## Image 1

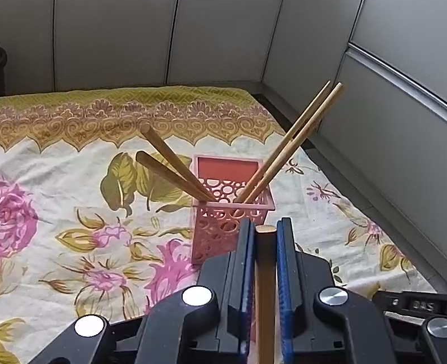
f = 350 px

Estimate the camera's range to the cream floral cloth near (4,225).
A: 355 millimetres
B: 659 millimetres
A: 355 millimetres
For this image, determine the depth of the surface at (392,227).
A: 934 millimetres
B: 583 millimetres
A: 934 millimetres
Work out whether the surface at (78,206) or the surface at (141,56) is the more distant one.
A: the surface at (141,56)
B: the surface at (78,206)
A: the surface at (141,56)
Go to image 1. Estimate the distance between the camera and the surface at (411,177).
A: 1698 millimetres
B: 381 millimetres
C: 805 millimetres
C: 805 millimetres
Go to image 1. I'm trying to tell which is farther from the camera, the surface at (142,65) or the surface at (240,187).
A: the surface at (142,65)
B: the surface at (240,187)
A: the surface at (142,65)
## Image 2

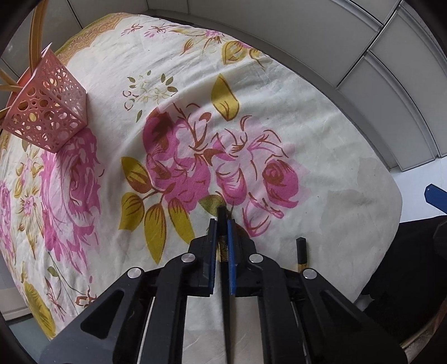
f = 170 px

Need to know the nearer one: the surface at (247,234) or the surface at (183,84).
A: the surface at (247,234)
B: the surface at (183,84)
A: the surface at (247,234)
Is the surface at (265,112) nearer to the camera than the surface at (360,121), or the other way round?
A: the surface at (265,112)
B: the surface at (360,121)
A: the surface at (265,112)
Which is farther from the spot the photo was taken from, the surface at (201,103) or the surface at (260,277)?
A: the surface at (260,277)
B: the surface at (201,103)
B: the surface at (201,103)
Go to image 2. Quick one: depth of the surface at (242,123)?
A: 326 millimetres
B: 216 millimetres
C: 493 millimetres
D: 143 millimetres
D: 143 millimetres
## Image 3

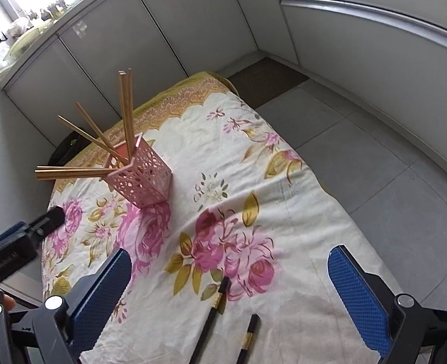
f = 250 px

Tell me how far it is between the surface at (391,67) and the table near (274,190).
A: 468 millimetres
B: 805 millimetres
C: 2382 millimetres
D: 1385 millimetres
A: 468 millimetres
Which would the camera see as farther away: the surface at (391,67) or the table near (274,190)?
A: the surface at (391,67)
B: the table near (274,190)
A: the surface at (391,67)
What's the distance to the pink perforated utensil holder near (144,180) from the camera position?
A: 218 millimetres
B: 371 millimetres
B: 371 millimetres
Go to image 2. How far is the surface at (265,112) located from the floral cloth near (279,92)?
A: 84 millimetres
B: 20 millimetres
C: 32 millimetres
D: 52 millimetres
C: 32 millimetres
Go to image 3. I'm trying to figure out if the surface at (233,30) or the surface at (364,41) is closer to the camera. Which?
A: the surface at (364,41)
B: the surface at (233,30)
A: the surface at (364,41)
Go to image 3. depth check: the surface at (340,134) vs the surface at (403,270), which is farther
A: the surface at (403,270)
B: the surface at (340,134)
B: the surface at (340,134)
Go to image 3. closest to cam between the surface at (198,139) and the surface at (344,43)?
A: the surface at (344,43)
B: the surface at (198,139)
B: the surface at (198,139)
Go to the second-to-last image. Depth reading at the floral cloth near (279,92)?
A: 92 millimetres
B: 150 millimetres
B: 150 millimetres
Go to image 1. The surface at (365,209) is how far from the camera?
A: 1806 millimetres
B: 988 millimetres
B: 988 millimetres
